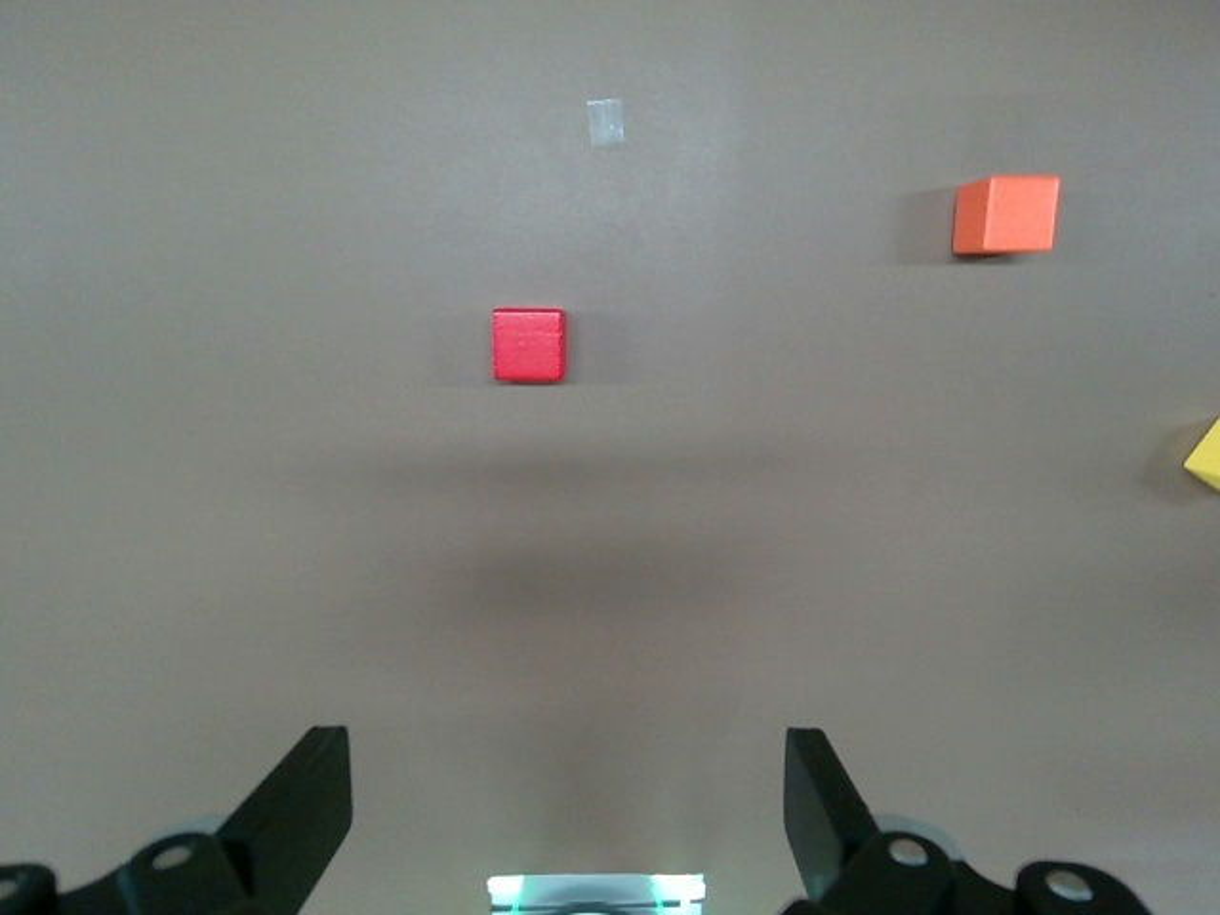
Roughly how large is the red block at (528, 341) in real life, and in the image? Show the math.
True span ≈ 5.1 cm
Edges: (528, 307), (528, 382)
Apparent span = 382 - 307 = 75 px
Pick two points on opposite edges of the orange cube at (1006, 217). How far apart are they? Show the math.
True span ≈ 5.0 cm
Edges: (1006, 176), (1006, 252)
Apparent span = 252 - 176 = 76 px
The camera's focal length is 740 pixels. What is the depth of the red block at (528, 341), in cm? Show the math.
Distance from the camera = focal length × true span / apparent span = 740 × 5.1 / 75 = 50.3 cm
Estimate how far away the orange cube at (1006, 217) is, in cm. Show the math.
Distance from the camera = focal length × true span / apparent span = 740 × 5.0 / 76 = 48.7 cm
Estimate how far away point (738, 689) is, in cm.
63.8
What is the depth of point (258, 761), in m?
0.64
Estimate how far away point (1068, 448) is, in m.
0.60
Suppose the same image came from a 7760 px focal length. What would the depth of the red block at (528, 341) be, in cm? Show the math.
Distance from the camera = focal length × true span / apparent span = 7760 × 5.1 / 75 = 527.7 cm
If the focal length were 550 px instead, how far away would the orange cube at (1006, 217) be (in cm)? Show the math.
Distance from the camera = focal length × true span / apparent span = 550 × 5.0 / 76 = 36.2 cm
